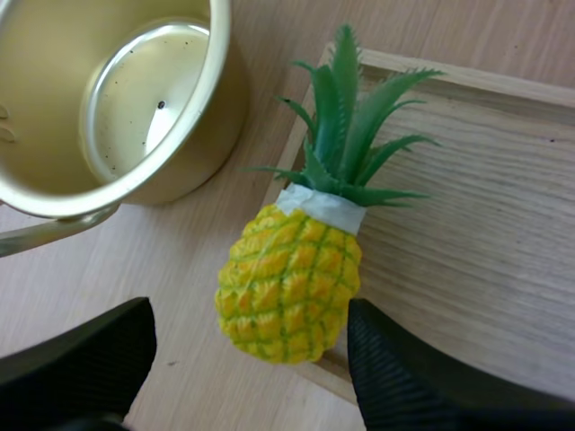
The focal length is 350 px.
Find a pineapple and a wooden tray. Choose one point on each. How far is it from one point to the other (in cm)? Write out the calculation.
Pineapple: pixel (288, 278), depth: about 12.6 cm
Wooden tray: pixel (470, 267), depth: about 16.0 cm
Gap across the image: about 8.4 cm
Depth gap = 16.0 - 12.6 = 3.4 cm
Distance = sqrt(gap across the image^2 + depth gap^2) = sqrt(8.4^2 + 3.4^2) = 9.1 cm
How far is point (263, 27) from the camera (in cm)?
22.3
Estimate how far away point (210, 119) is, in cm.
16.6
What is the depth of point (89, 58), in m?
0.239
